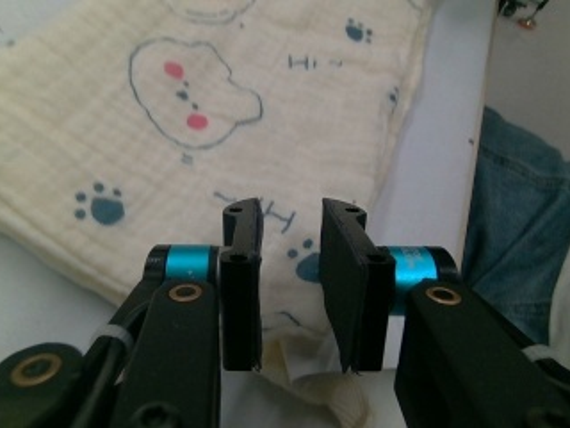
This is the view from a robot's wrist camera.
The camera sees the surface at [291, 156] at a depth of 6.2 inches.
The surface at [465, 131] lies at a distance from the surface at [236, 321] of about 6.5 inches.
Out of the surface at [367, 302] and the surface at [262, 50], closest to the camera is the surface at [367, 302].
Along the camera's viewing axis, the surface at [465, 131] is 7.7 inches out.
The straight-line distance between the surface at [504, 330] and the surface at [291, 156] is 4.2 inches.
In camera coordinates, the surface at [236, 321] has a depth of 3.0 inches.
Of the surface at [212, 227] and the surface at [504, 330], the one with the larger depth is the surface at [212, 227].
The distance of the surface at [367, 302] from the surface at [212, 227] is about 2.7 inches.
